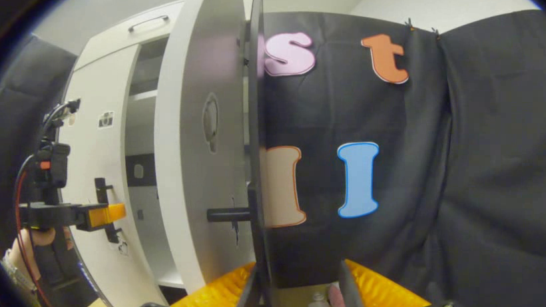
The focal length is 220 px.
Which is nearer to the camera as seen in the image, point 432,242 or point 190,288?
point 190,288

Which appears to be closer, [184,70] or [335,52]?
[184,70]

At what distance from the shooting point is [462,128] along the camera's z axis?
56.8 cm

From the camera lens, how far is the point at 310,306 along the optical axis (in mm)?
417

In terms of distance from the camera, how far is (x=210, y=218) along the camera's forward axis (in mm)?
119

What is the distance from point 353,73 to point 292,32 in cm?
28.7

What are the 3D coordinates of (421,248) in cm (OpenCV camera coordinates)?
(58.7, 42.2, 62.2)

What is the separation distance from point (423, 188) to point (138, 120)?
37.64 inches

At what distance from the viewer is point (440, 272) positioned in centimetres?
53.0

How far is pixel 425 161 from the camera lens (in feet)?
2.016

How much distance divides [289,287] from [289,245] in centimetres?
21.2

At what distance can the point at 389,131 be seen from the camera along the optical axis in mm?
653

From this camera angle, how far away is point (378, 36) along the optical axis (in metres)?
0.677

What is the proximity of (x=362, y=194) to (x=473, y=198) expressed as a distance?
1.387 feet

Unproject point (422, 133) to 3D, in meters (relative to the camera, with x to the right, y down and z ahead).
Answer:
(0.529, -0.098, 0.630)

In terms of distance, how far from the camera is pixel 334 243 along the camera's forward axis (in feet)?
2.109

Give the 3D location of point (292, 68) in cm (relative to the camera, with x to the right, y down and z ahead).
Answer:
(5.7, -32.5, 66.2)

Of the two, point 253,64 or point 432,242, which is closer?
point 253,64

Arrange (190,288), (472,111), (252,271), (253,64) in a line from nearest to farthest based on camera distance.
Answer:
(190,288) < (252,271) < (253,64) < (472,111)

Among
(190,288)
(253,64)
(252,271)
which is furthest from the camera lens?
(253,64)

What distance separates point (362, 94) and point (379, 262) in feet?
2.299

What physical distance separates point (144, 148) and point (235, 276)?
25.27 inches

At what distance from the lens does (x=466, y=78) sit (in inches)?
21.58
